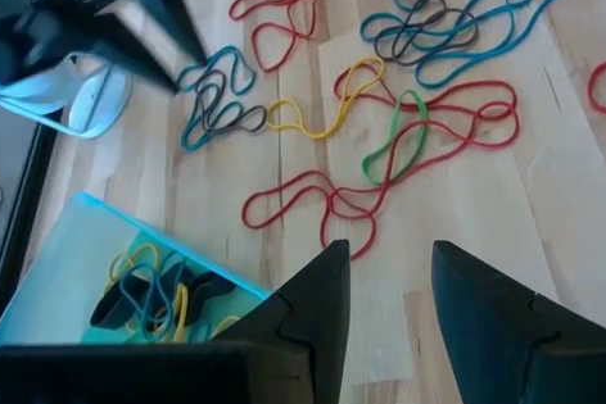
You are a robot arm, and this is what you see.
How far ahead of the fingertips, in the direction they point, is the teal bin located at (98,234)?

Around 24.2cm forward.

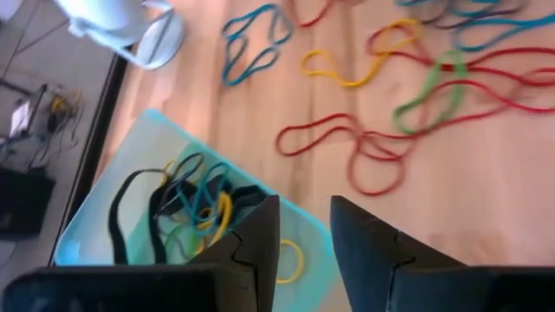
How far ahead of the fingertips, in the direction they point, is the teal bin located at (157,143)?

Around 21.4cm forward.

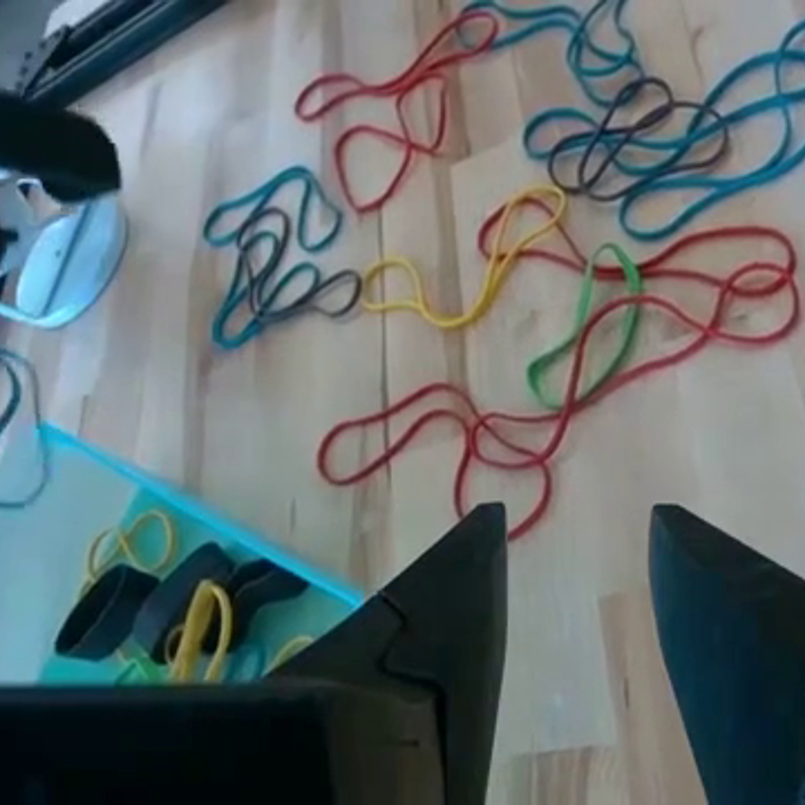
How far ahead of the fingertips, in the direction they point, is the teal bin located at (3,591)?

Around 25.6cm forward.

